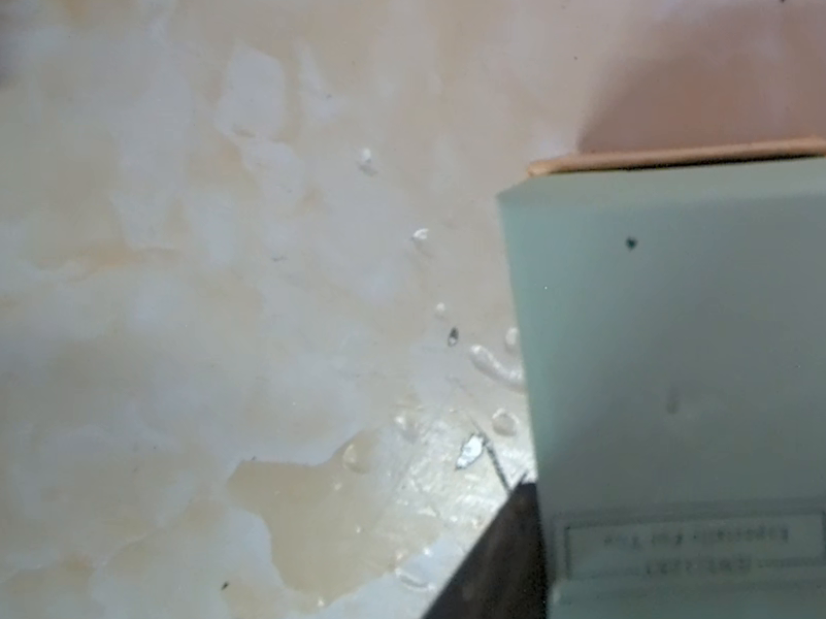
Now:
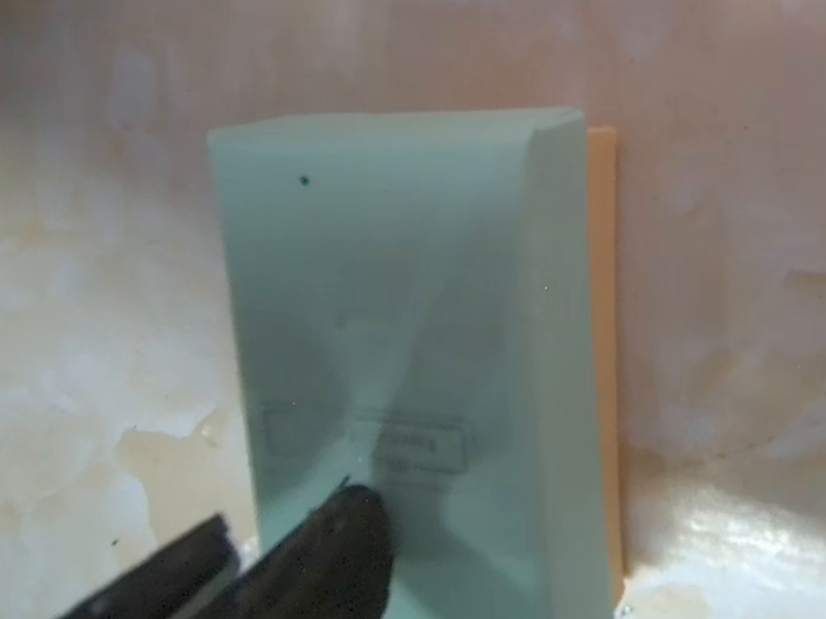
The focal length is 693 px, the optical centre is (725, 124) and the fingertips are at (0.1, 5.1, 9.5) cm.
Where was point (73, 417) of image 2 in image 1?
[167, 454]
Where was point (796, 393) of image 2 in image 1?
out of view
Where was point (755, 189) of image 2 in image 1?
out of view
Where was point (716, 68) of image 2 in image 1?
out of view
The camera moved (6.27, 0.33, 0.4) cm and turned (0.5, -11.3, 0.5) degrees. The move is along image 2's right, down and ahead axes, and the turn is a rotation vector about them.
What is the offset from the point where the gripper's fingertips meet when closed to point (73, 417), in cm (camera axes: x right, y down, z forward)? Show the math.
Match in image 1: (167, 454)
Lens distortion: small
With the camera's turn undone = (167, 454) rotated by (-0.5, 11.3, -0.5) degrees = (364, 425)
Disparity in x = 364 - 73 = 291 px
Pixels from centre = 364 - 725 = -361 px
Depth = (focal length * move right - pixels from centre * move ahead) / disparity = (693 * 6.27 - (-361) * 0.4) / 291 = (4345.11 - (-144.4)) / 291 = 4489.51 / 291 = 15.4 cm
Right of the camera: about -14.5 cm
Down from the camera: about 6.1 cm
Offset = (right, down, depth) - fingertips = (-14.5, 6.1, 15.4) - (0.1, 5.1, 9.5) = (-14.6, 1.0, 5.9) cm
Is that point where the fingertips would close? no
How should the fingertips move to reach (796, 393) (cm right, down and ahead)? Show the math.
Match in image 1: out of view, so can't triangulate
Depth by eye: about 11.5 cm
Right of the camera: about 1.2 cm
Down from the camera: about 4.2 cm
Offset = (right, down, depth) - fingertips = (1.2, 4.2, 11.5) - (0.1, 5.1, 9.5) = (1.1, -0.9, 2.0) cm
Is that point where the fingertips would close? no
